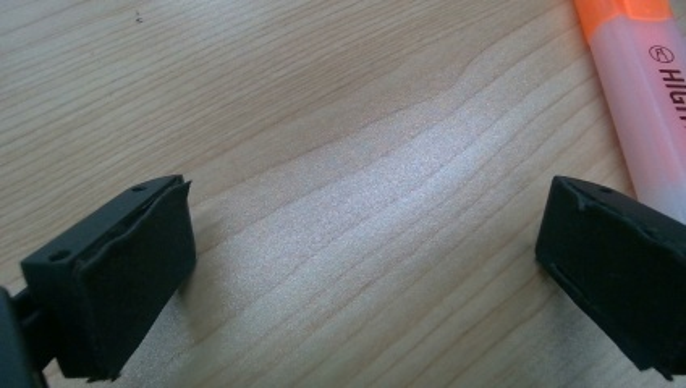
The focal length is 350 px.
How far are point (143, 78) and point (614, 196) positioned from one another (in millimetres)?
138

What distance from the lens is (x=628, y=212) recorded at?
0.213 ft

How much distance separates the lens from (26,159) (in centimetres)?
10.7

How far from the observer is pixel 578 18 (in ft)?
0.433

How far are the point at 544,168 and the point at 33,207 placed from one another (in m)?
0.153

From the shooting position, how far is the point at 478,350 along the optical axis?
8.8 centimetres

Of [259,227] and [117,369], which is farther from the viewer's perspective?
[259,227]

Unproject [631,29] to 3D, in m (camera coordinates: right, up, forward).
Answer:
(0.093, 0.053, 0.113)

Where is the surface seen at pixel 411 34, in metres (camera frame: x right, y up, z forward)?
(0.025, 0.058, 0.128)

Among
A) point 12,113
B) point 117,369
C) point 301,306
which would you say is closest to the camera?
point 117,369

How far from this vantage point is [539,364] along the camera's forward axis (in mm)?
87

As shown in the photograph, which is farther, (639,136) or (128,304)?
(639,136)

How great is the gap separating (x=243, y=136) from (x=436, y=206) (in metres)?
0.063

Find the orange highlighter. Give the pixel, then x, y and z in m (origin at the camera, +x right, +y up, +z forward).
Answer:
[647,96], at (0.090, 0.029, 0.103)

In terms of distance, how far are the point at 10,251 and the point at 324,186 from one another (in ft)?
0.290

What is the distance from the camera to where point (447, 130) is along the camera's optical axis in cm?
11.2

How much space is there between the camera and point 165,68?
0.395 feet

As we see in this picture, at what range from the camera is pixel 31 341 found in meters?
0.052
